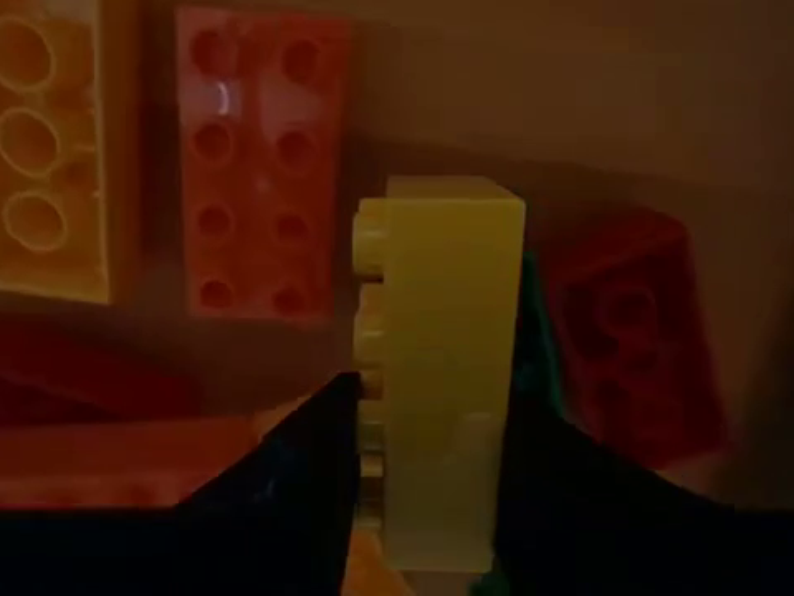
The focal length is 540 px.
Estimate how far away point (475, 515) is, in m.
0.09
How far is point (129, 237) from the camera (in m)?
0.12
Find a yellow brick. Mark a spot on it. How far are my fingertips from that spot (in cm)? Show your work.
Where the fingertips would meet: pixel (421, 391), depth: about 10.9 cm
Yellow brick: pixel (450, 254), depth: about 7.9 cm
Forward = object depth - fingertip depth = 7.9 - 10.9 = -3.0 cm
Right of the fingertips: about 0.1 cm
Down from the fingertips: about -2.5 cm
Straight-line distance = sqrt(forward^2 + right^2 + down^2) = sqrt((-3.0)^2 + 0.1^2 + (-2.5)^2) = 3.9 cm
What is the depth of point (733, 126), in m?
0.13
